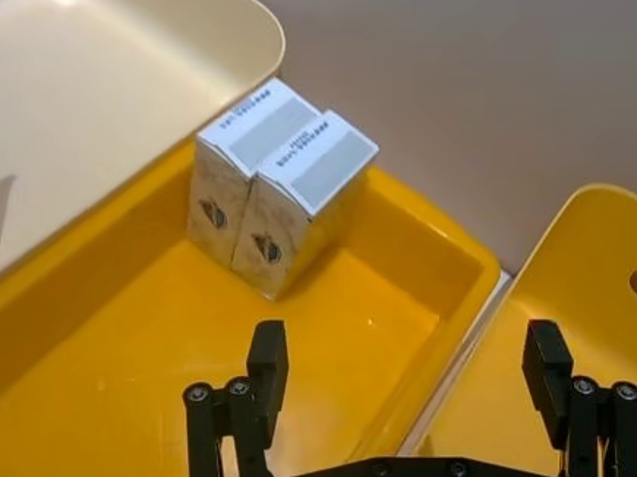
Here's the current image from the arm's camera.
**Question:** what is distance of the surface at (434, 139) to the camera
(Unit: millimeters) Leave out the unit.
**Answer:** 364

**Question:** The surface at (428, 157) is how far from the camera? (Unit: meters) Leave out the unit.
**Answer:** 0.375

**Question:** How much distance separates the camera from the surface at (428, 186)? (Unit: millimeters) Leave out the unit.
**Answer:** 390

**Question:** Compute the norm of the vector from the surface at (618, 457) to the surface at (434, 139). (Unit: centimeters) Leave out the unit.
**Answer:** 26.2

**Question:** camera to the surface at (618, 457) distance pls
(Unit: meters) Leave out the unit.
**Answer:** 0.128

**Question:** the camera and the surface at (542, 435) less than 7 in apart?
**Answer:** no

